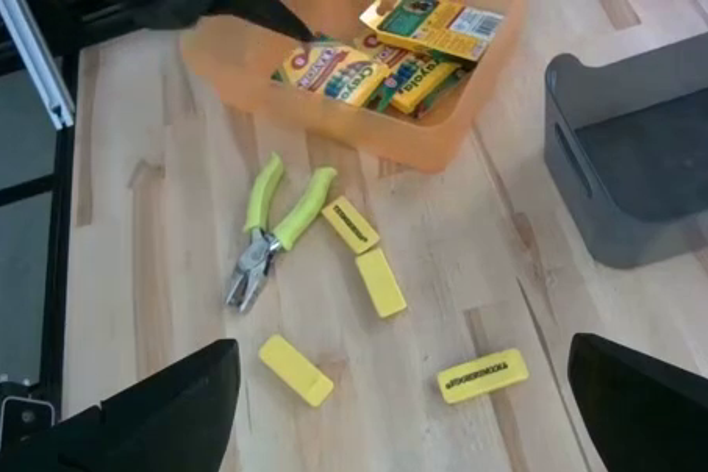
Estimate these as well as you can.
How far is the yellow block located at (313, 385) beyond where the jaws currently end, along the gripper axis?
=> 0.208 meters
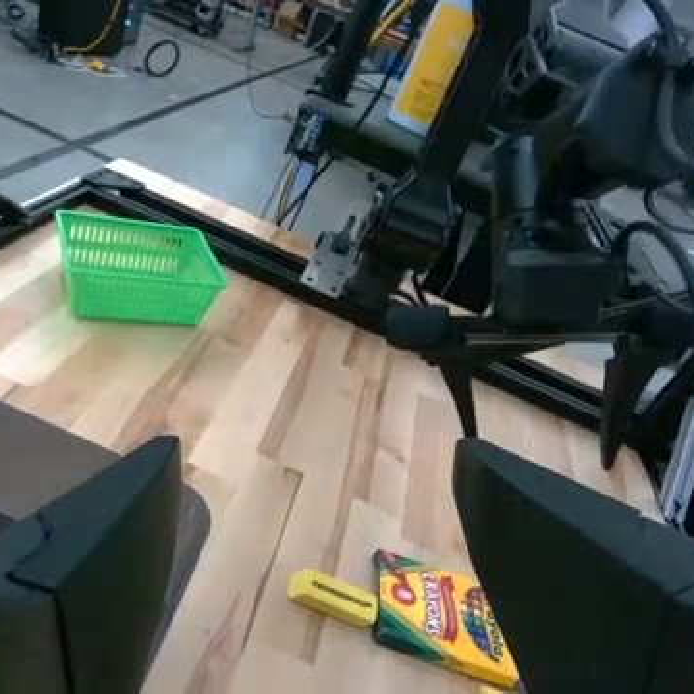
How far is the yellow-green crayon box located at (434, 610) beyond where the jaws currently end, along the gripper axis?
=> 0.240 meters
